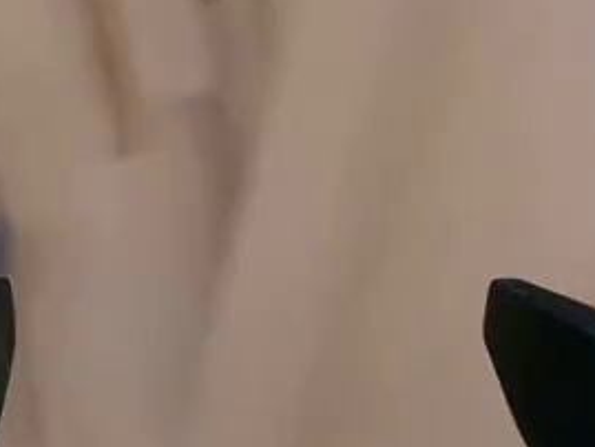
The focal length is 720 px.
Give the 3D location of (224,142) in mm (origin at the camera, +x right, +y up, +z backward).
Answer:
(-42, 46, -401)

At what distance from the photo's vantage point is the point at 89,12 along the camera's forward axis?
409 millimetres

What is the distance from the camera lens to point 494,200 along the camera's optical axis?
0.253 meters

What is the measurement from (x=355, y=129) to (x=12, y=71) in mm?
242

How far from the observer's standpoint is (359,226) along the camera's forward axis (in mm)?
247

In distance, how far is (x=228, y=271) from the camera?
241mm

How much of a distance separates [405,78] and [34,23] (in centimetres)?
25.2

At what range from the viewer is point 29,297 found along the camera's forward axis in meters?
0.376

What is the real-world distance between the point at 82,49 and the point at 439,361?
27.7 cm

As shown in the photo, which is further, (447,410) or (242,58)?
(242,58)

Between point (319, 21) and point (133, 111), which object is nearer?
point (319, 21)

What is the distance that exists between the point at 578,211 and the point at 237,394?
0.129 meters

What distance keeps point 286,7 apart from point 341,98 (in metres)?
0.186

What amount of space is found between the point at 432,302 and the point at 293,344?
0.048 meters

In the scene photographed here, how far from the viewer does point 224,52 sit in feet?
1.350

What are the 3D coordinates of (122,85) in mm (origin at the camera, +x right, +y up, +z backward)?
(-101, 80, -402)

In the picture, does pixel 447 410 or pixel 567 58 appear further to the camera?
pixel 567 58

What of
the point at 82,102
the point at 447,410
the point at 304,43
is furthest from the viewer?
the point at 82,102

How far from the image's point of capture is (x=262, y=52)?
1.357 feet

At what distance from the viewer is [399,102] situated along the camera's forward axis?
25.7 centimetres

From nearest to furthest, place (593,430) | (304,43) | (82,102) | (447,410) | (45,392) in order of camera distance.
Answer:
(593,430) → (447,410) → (304,43) → (45,392) → (82,102)

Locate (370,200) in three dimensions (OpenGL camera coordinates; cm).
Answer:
(2.4, 0.8, -24.9)

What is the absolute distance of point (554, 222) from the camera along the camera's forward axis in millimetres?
253
